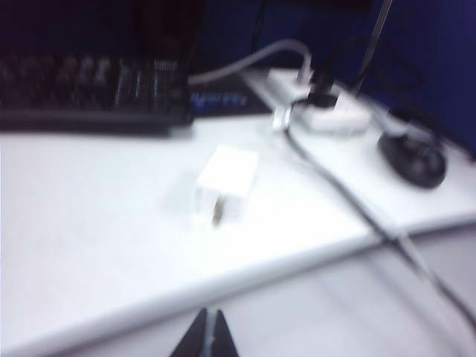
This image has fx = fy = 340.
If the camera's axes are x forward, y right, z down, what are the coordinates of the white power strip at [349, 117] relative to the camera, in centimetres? (44.8, 14.0, -8.2)
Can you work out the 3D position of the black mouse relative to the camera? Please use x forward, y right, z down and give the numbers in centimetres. (37.2, 19.0, -2.1)
